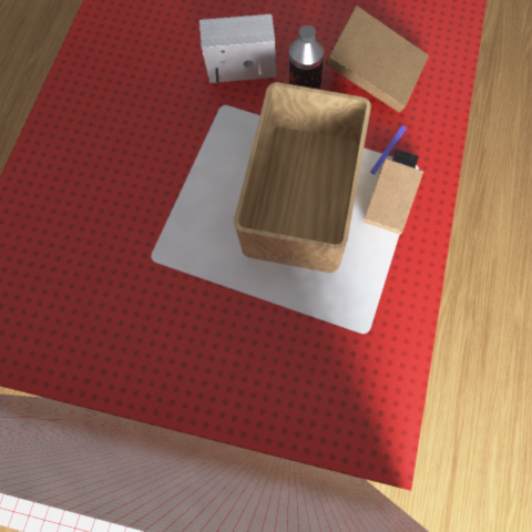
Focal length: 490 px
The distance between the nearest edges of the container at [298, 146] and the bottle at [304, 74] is 0.074 metres.
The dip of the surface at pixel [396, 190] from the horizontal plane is 11 deg.
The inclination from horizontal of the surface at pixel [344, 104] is 90 deg.
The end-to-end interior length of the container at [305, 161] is 0.274 metres.
